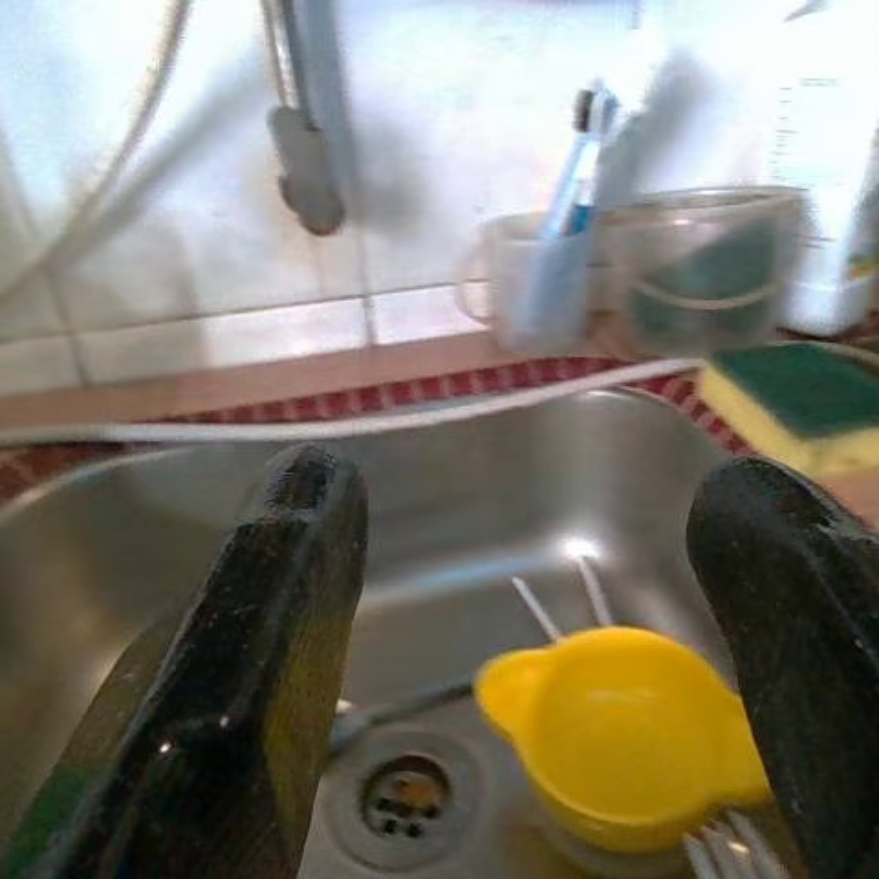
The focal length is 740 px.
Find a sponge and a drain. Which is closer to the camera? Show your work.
Sponge: at (812, 412), depth: about 35.5 cm
Drain: at (405, 788), depth: about 40.5 cm
Comparison: 35.5 < 40.5
Answer: sponge
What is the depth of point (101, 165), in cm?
39.7
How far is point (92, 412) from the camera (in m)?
0.441
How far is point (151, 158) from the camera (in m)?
0.425
